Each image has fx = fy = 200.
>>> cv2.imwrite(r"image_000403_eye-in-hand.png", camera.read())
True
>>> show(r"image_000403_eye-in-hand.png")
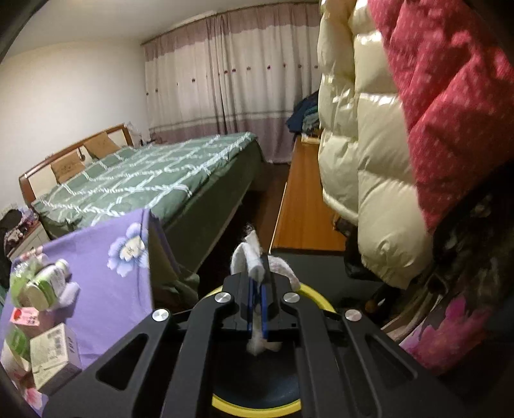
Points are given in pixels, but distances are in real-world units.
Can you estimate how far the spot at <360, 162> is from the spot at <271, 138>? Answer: 268 centimeters
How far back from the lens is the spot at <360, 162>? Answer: 20 centimeters
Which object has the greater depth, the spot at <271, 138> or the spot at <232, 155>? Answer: The spot at <271, 138>
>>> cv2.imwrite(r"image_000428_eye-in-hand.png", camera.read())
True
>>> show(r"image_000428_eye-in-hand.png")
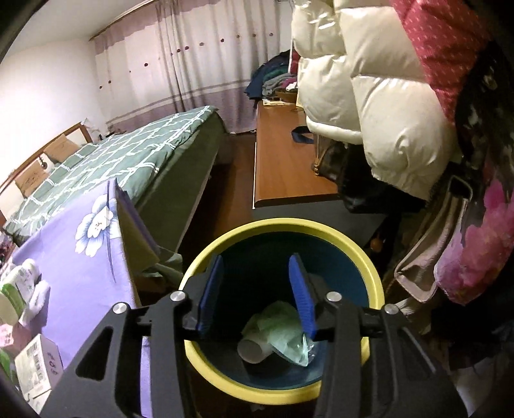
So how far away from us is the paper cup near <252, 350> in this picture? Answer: 29 centimeters
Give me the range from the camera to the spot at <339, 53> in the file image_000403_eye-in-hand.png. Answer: 18 centimeters
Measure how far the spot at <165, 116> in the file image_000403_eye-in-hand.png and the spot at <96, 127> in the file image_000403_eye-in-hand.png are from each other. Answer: 126 centimeters
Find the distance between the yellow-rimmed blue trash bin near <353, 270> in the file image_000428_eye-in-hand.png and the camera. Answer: 22 centimeters
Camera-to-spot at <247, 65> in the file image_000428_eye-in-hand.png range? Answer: 212 centimeters
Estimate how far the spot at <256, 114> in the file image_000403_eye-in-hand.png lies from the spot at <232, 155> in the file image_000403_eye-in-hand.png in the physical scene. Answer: 144 centimeters
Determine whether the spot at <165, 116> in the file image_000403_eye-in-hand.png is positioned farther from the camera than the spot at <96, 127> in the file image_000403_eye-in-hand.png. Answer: Yep
